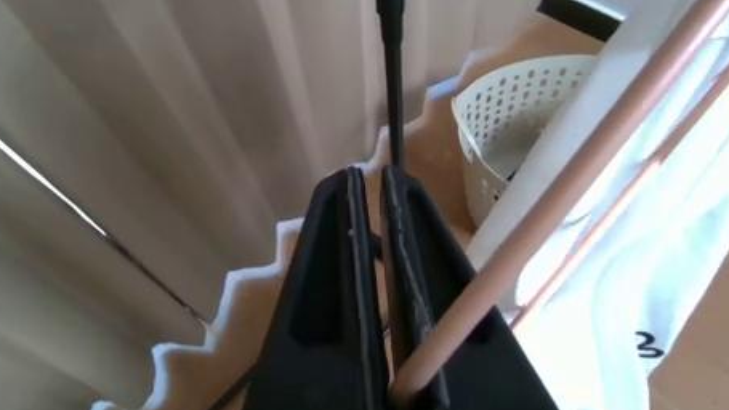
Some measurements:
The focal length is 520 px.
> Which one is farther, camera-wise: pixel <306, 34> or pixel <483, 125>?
Pixel <483, 125> is deeper.
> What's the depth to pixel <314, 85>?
Close to 113.9 cm.
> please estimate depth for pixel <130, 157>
I'd estimate 86.0 cm.
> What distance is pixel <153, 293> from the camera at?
Maybe 100.1 cm.
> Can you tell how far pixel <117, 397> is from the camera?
I'd say 109.0 cm.
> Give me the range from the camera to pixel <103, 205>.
That's 80.5 cm.
